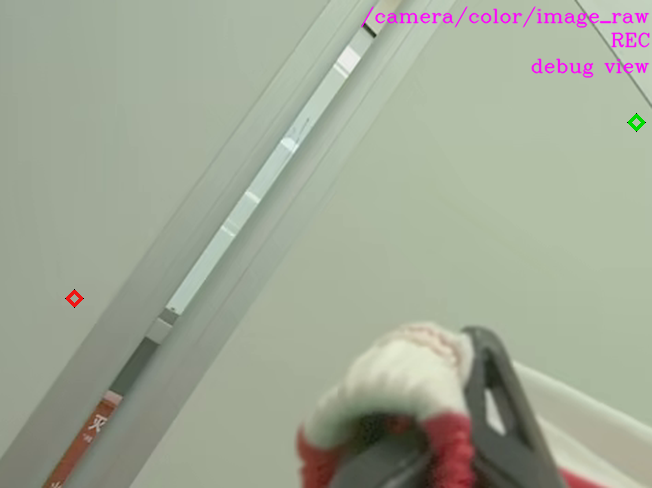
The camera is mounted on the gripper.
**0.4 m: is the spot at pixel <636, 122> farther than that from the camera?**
yes

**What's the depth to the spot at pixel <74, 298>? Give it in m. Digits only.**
0.462

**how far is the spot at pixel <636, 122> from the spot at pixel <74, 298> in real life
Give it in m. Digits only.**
0.556

